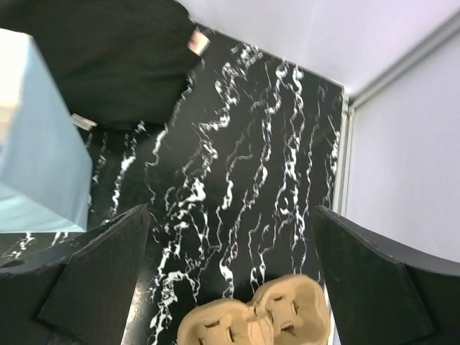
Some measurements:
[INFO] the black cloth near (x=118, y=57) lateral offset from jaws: Left 18.2 centimeters.
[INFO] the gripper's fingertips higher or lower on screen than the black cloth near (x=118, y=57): Lower.
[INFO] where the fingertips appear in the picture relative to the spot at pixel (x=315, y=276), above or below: Above.
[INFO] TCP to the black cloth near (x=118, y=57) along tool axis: 35.7 centimeters.
